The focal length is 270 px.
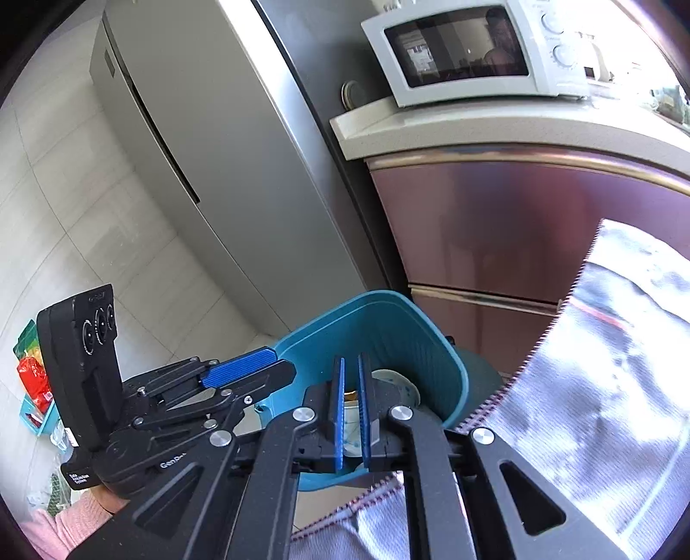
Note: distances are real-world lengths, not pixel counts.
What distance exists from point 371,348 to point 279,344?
4.96 inches

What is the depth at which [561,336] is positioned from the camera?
0.125 metres

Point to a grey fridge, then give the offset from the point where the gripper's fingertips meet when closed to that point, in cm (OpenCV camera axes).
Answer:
(194, 129), offset (-36.2, -43.8, 32.6)

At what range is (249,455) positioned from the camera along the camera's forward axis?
0.065 m

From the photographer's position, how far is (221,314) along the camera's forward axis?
4.516 ft

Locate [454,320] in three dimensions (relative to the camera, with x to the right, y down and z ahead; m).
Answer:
(0.266, 0.054, 0.617)

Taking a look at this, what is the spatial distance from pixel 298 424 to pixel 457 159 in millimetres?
422

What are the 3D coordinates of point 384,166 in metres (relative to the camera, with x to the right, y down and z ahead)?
(0.067, -0.239, 0.435)

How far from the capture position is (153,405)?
0.113 meters

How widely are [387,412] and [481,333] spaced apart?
1.998ft

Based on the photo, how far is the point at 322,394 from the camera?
95 millimetres

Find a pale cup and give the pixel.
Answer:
(396,383)

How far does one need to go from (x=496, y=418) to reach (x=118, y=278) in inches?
54.35

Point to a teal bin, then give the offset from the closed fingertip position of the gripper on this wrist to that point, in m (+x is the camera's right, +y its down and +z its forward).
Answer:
(380, 296), offset (0.037, -0.040, 0.178)

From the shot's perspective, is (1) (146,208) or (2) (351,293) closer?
(2) (351,293)

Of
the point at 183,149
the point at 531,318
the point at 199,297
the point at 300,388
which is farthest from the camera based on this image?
the point at 199,297

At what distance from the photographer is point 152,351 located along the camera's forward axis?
106.1 cm

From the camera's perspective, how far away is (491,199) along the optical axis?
0.366 m

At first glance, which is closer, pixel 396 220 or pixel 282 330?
pixel 396 220

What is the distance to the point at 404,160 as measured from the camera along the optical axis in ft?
1.324

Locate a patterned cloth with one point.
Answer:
(604, 343)
